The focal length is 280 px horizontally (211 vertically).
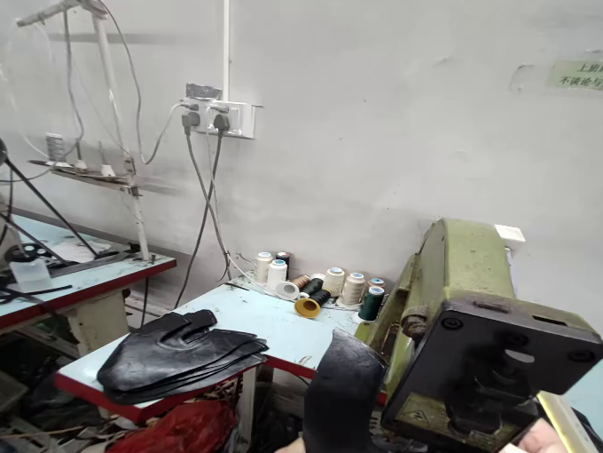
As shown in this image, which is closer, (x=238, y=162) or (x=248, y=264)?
(x=238, y=162)

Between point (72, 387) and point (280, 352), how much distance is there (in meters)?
0.319

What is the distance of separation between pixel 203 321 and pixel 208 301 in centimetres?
11.4

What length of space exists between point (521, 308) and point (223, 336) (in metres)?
0.501

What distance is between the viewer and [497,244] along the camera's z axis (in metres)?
0.271

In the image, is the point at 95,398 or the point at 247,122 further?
the point at 247,122

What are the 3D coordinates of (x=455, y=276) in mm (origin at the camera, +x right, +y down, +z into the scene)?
(131, 56, 219)

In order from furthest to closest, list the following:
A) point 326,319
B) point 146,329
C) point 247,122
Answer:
point 247,122, point 326,319, point 146,329

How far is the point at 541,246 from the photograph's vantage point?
547 mm

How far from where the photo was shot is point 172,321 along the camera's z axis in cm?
55.1

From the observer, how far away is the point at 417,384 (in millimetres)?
152

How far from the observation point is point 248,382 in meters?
0.709

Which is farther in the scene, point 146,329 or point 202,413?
point 202,413

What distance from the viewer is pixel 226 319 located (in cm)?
59.6

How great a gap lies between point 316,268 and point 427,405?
0.613 meters

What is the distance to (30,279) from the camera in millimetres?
618

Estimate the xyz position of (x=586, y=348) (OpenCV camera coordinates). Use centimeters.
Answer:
(13.4, 7.6, 10.9)

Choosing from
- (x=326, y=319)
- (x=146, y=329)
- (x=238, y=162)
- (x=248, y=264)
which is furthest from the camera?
(x=248, y=264)

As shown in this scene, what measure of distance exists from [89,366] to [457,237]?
23.29 inches

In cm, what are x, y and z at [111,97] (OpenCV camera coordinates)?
(-38.0, -34.1, 66.3)

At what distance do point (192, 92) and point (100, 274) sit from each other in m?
0.636

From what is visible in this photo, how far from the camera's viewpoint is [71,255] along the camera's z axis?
0.837m

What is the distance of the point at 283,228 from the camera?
77.5 cm
